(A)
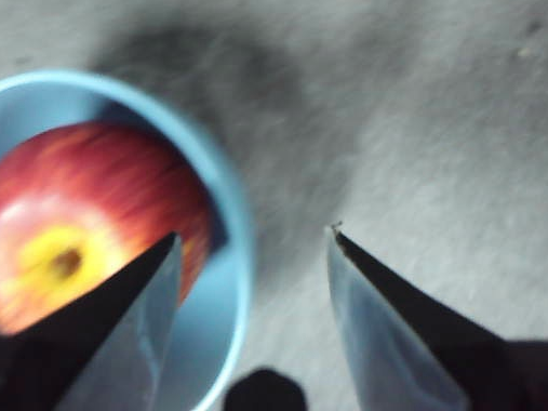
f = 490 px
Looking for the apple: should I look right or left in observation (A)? left
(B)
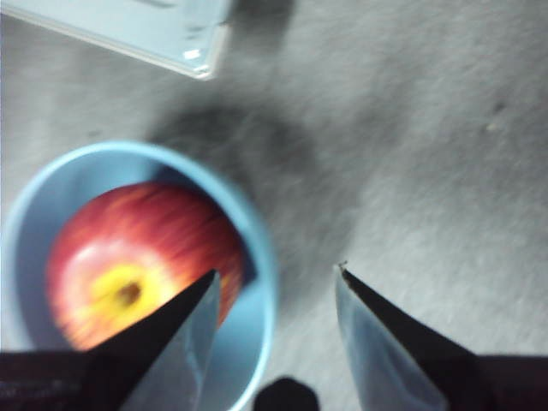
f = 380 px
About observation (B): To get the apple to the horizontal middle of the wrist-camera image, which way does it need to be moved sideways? right
